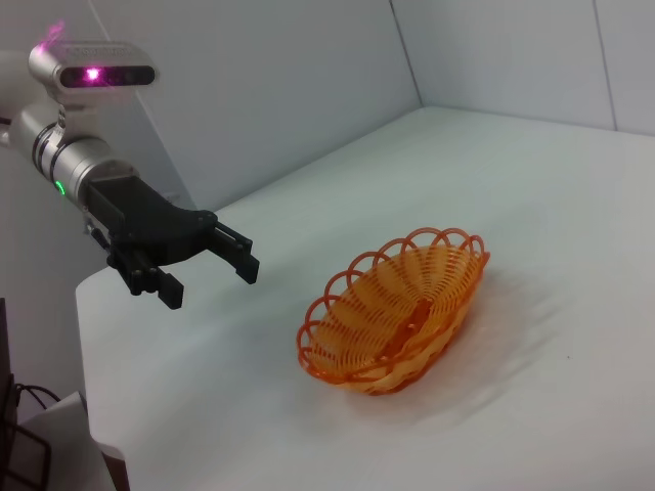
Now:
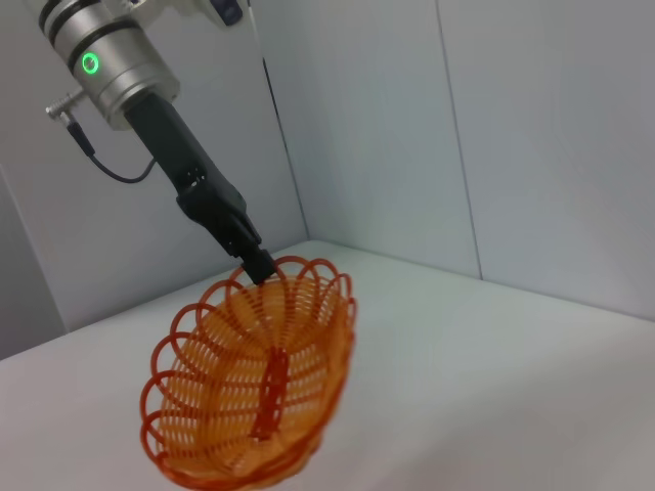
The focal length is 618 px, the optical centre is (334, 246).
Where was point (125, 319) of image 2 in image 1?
[253, 201]
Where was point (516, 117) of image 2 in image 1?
out of view
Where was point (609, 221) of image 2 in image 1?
out of view
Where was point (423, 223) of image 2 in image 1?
[548, 75]
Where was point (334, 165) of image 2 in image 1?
[445, 22]
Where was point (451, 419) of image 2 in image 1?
[588, 274]
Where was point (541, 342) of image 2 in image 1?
out of view
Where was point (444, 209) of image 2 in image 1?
[573, 56]
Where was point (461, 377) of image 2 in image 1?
[597, 233]
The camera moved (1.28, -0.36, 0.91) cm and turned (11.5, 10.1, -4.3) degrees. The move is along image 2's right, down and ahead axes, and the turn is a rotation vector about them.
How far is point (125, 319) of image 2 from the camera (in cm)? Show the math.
Same point in image 1: (253, 201)
Lens distortion: small
Corrected for the turn = (253, 201) rotated by (-11.5, -10.1, 4.3) degrees = (136, 316)
Shift in x = 136 − 125 = 11 px
Pixels from centre = 136 − 334 = -198 px
Depth = (focal length × move right − pixels from centre × move ahead) / shift = (618 × 1.28 − (-198) × 0.91) / 11 = (791.04 − (-180.18)) / 11 = 971.22 / 11 = 88.3 cm
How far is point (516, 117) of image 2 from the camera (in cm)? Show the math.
Same point in image 1: out of view, so can't triangulate
Estimated depth ≈ 58.1 cm
